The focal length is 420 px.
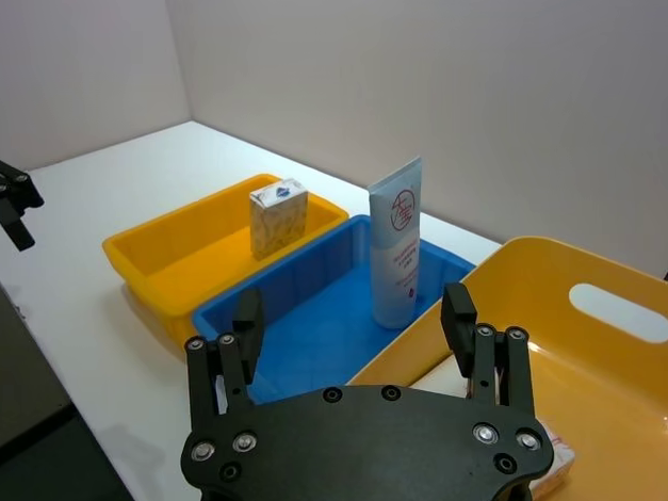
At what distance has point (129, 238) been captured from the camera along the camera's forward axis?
482 mm

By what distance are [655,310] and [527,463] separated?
0.285 metres

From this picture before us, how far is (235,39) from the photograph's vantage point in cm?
74.7

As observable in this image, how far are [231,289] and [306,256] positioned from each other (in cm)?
9.0

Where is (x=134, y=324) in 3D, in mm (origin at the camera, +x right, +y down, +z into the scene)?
(-223, 83, 467)

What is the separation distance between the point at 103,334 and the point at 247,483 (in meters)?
0.431

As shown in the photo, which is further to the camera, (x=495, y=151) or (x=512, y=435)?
(x=495, y=151)

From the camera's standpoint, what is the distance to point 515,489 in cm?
9.7

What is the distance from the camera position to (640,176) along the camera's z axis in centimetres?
42.2

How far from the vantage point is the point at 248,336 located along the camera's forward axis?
155mm

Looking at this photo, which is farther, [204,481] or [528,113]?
[528,113]

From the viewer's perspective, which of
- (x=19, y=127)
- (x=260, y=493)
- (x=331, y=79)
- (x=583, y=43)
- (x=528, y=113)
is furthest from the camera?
(x=19, y=127)

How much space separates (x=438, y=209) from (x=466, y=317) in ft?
1.562

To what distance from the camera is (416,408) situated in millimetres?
110

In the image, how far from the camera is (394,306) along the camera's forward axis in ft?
1.356

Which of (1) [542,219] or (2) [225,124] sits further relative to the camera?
(2) [225,124]

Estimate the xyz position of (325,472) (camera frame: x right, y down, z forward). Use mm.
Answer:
(-2, 51, 95)

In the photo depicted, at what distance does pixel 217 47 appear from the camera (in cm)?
79.3

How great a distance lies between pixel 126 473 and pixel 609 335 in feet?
1.366

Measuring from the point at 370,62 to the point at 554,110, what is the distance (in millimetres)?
255

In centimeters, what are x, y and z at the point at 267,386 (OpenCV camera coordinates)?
(-5.0, 10.4, 31.9)

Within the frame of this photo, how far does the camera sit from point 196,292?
498 millimetres

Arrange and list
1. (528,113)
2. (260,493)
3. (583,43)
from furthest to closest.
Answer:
(528,113) → (583,43) → (260,493)
